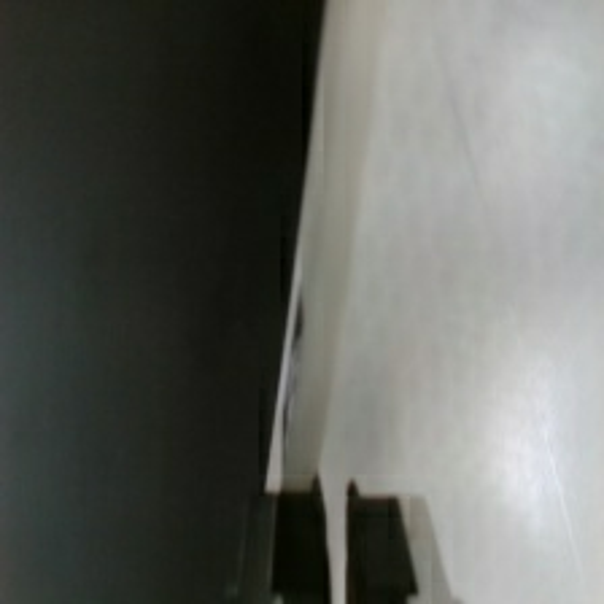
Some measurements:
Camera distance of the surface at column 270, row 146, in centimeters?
9.9 cm
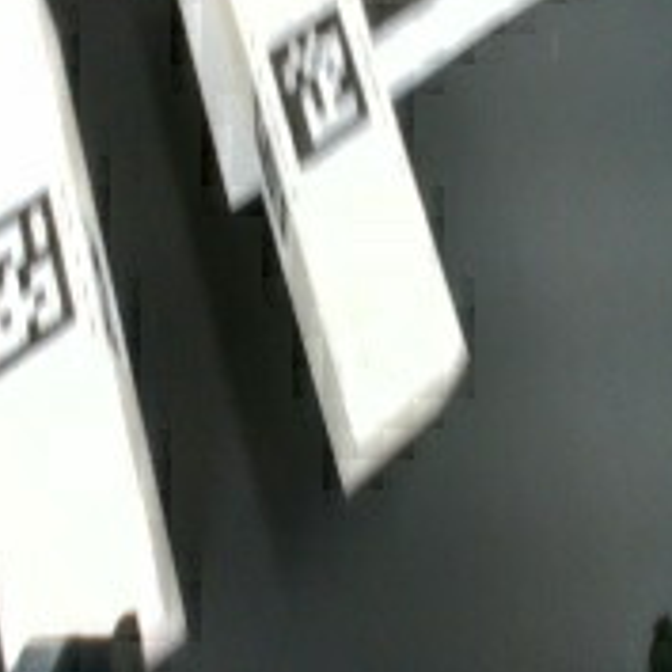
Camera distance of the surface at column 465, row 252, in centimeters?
18.0 cm
